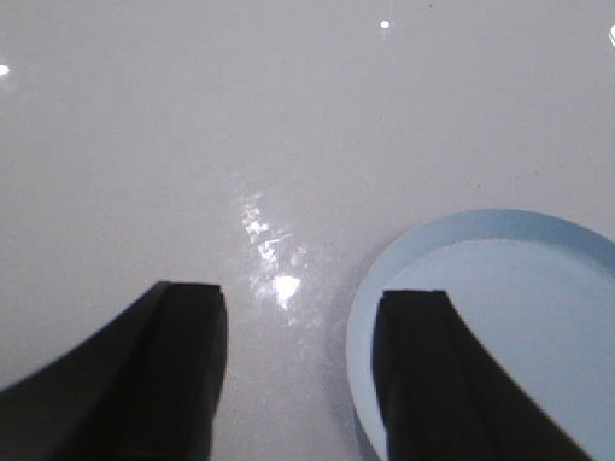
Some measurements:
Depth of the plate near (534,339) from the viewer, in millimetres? 339 millimetres.
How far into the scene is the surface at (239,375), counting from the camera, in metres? 0.338 metres.
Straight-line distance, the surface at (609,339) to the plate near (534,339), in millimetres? 40 millimetres.
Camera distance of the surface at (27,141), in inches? 17.7 inches.
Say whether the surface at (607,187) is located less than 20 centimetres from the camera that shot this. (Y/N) N.
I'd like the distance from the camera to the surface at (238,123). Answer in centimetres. 44.7 centimetres.
